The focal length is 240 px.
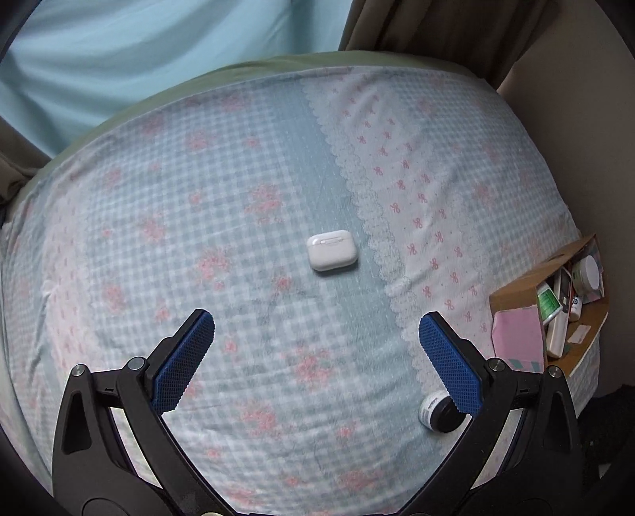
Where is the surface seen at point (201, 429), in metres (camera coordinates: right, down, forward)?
(-0.149, 0.238, 0.220)

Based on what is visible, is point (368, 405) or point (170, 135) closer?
point (368, 405)

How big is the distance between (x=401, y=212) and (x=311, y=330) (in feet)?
0.653

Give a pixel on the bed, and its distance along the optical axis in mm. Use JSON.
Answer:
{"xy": [237, 190], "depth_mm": 317}

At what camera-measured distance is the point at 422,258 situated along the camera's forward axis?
312 millimetres

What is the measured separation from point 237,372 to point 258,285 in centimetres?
11.1

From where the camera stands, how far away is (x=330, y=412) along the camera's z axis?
245 mm

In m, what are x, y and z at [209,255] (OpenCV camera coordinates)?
(-0.138, 0.015, 0.289)

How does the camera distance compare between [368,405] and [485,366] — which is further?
[368,405]

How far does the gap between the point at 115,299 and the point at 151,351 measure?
0.094 m

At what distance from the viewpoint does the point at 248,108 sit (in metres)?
0.362

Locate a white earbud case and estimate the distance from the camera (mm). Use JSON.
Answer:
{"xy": [331, 249], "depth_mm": 289}

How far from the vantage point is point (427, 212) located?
0.331 metres

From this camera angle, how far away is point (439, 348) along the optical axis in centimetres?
8.8

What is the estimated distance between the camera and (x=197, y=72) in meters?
0.537

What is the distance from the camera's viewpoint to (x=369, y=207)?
328 mm

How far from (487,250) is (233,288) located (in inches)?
14.84

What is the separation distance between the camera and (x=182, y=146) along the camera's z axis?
0.331m
